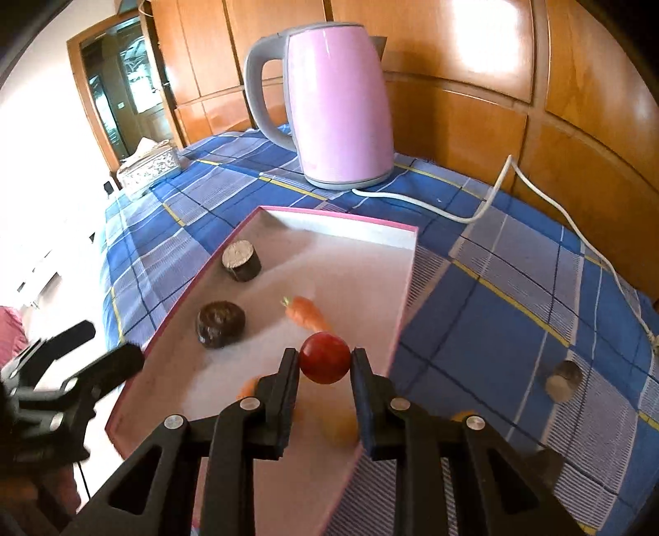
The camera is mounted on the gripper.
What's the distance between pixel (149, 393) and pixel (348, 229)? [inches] 10.2 in
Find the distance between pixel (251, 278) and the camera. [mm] 249 mm
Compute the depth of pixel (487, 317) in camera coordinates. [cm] 19.5 cm
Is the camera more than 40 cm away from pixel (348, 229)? No
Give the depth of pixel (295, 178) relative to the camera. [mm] 383 mm
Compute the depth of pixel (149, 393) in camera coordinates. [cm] 17.7 cm
